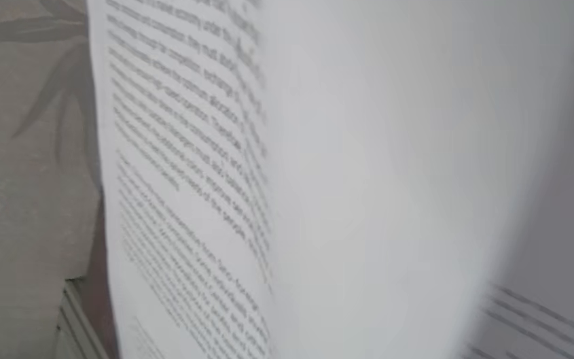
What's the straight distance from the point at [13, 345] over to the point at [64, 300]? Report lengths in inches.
Going straight from the point at [13, 345] to the point at [64, 300] covers 4.0 in.

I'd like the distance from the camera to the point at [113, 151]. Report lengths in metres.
The point at [113, 151] appears at a camera distance of 0.207 m.

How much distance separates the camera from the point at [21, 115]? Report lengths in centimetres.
The range from the camera to the point at [21, 115] is 67.1 cm.

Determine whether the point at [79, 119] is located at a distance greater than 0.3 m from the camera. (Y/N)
Y

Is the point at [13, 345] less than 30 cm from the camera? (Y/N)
N

